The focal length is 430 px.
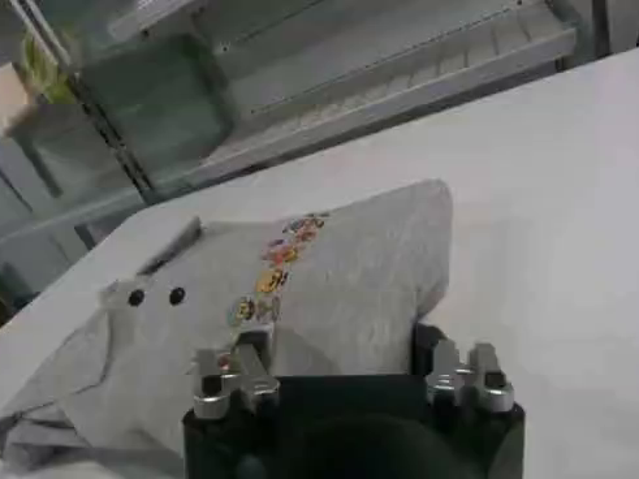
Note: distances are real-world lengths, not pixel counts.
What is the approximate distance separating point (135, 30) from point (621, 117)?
1.069 meters

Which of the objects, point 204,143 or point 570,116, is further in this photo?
point 204,143

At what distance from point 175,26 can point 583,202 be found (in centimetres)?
127.8

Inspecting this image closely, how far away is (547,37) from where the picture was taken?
0.741 meters

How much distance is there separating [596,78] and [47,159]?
1956mm

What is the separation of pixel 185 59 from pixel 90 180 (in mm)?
722

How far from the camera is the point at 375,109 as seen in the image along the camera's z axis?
0.888 metres

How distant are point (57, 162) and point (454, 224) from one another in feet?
6.299

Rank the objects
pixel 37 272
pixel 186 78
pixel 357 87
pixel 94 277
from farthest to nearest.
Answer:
pixel 37 272
pixel 186 78
pixel 357 87
pixel 94 277

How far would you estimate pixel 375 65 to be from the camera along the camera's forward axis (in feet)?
3.720

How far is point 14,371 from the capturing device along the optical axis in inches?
14.95

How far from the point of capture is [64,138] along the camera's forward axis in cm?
169.9

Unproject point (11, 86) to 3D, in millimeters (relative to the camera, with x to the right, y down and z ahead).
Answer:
(-819, -405, 1159)

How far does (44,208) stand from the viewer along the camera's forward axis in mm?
1753

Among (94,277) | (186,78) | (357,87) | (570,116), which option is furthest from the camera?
(186,78)

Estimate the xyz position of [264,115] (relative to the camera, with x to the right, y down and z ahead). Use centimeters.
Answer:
(-15.0, -34.2, 120.0)

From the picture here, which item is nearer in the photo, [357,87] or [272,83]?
[357,87]

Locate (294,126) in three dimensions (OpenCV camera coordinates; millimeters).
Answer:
(-56, -255, 986)

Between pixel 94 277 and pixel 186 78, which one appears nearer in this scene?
pixel 94 277

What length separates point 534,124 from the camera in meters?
0.354

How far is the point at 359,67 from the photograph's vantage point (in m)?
1.209

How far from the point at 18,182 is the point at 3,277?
55.8 cm

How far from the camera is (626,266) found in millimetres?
196
